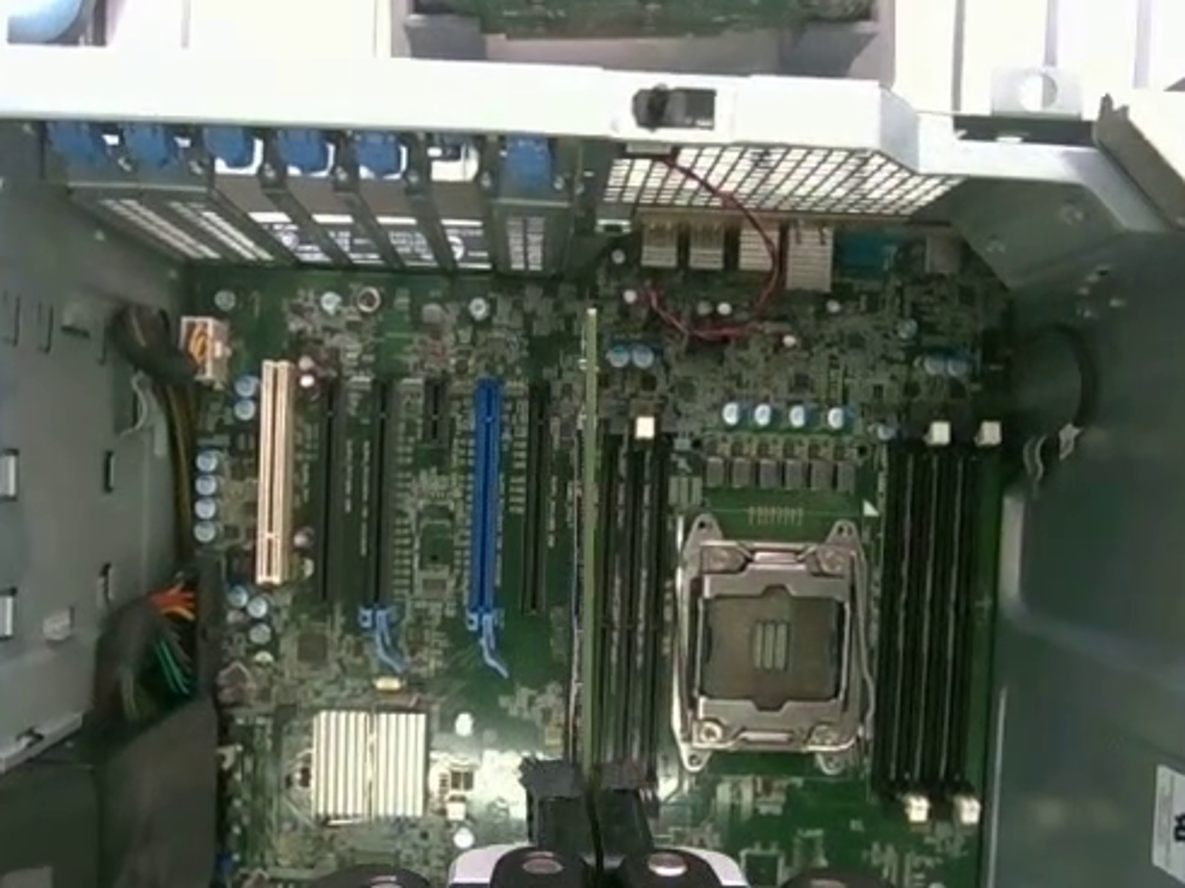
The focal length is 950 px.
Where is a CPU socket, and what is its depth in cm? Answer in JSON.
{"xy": [773, 614], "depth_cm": 37.8}
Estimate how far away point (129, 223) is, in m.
0.30
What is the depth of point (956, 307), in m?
0.38
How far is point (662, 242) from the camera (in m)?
0.36
